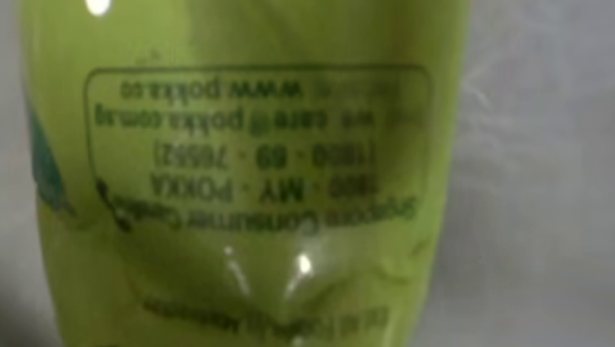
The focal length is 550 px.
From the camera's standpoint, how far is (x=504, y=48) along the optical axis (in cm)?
10.6

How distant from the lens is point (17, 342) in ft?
0.403

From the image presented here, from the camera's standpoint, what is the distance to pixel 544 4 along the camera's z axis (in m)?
0.104

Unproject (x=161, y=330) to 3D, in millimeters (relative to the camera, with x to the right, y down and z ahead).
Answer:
(-16, 17, 61)

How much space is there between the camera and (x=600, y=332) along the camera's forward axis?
0.123 metres

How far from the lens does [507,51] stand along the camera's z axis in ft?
0.349

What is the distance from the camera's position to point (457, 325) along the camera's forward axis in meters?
0.123

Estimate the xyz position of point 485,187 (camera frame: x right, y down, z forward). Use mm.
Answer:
(34, 2, 114)

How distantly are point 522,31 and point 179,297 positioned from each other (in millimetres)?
81

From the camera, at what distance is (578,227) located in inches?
4.58

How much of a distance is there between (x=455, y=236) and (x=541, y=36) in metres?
0.041

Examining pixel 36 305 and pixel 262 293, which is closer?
pixel 262 293

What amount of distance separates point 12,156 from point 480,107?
3.75 inches

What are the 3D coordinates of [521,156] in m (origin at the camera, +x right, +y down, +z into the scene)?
(0.040, -0.004, 0.112)

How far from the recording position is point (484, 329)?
0.123 m

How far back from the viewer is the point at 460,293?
121 millimetres

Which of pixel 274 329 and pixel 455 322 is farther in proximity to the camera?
pixel 455 322

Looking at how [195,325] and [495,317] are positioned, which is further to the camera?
[495,317]

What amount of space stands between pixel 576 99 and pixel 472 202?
0.088 feet

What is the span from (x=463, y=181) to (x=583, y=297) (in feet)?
0.111

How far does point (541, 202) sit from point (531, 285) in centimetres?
1.8
